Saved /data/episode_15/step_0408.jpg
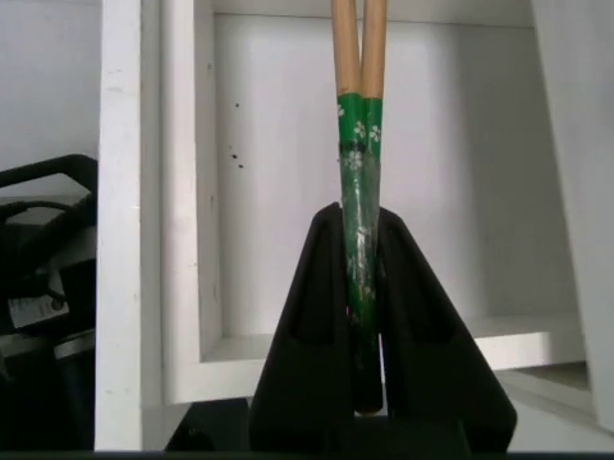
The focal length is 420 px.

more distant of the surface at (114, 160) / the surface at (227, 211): The surface at (227, 211)
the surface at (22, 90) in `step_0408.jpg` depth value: 73.5 cm
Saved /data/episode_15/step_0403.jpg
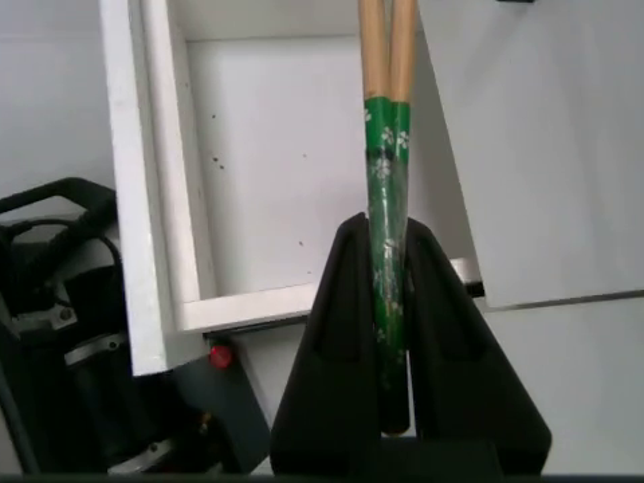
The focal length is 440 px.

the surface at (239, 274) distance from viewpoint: 43.4 cm
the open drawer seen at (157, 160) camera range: 29.9 cm
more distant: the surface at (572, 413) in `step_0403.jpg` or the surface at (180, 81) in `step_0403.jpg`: The surface at (180, 81) in `step_0403.jpg`
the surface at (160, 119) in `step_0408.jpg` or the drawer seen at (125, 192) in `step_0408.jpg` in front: The drawer seen at (125, 192) in `step_0408.jpg`
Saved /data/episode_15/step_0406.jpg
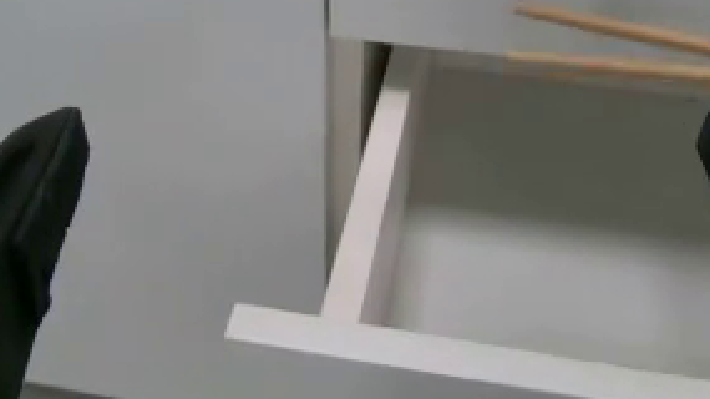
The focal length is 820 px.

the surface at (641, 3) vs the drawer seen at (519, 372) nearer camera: The drawer seen at (519, 372)
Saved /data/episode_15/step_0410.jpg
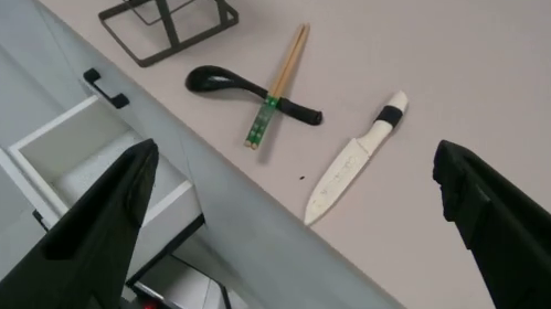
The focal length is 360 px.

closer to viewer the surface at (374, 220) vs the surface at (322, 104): The surface at (374, 220)
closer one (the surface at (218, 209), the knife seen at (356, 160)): The knife seen at (356, 160)
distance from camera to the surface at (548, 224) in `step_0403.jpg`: 20.4 cm
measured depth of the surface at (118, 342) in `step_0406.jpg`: 68.5 cm
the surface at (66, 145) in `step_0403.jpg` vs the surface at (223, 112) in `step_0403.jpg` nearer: The surface at (223, 112) in `step_0403.jpg`
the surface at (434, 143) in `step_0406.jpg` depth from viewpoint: 64.4 cm
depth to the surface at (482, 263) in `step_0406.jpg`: 56.6 cm
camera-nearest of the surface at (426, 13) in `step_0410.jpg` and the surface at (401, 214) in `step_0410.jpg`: The surface at (401, 214) in `step_0410.jpg`
